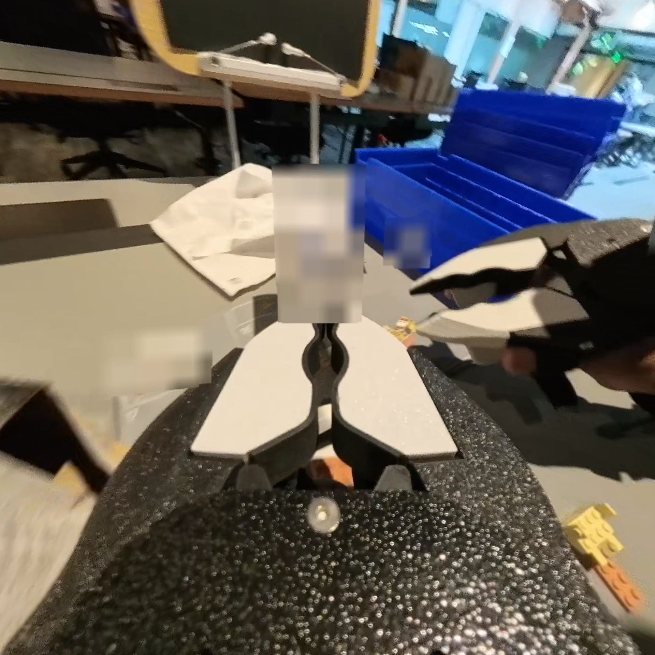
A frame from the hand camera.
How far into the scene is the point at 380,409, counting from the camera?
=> Somewhere near 7.3cm.
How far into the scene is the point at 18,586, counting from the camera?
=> Somewhere near 10.3cm.
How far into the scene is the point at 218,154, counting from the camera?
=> Somewhere near 185.7cm.
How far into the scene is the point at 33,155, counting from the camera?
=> Somewhere near 204.9cm.
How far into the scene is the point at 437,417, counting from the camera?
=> Somewhere near 7.2cm.
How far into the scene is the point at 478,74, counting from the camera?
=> Somewhere near 497.3cm.
